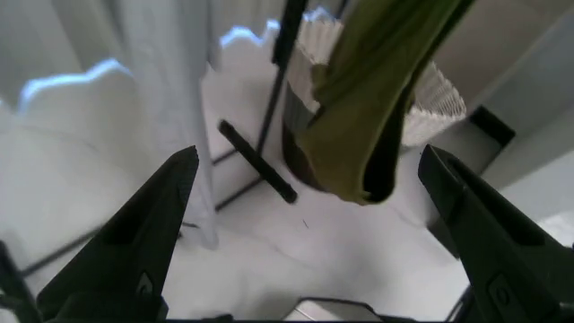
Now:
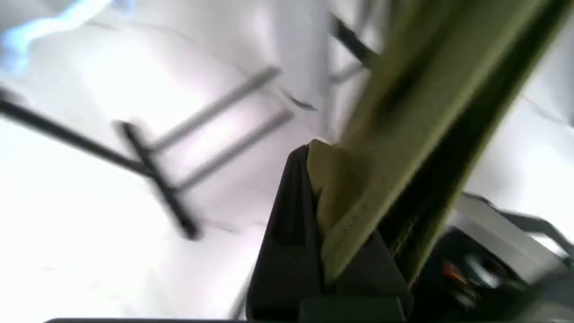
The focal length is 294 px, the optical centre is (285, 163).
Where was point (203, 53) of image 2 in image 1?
[104, 162]
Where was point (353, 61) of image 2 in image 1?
[255, 174]
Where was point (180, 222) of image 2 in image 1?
out of view
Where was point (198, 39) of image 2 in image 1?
[101, 148]
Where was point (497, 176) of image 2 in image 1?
[380, 275]
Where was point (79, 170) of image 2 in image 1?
out of view
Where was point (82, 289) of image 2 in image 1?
out of view
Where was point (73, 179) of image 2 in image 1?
out of view
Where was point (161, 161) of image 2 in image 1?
[33, 286]
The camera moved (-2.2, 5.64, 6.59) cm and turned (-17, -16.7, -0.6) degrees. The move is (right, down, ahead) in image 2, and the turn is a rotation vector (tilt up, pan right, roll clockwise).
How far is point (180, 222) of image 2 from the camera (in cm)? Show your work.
In image 1: out of view, so can't triangulate
Estimated depth ≈ 76.6 cm
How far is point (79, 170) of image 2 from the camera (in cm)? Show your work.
In image 1: out of view, so can't triangulate
Estimated depth ≈ 84.4 cm
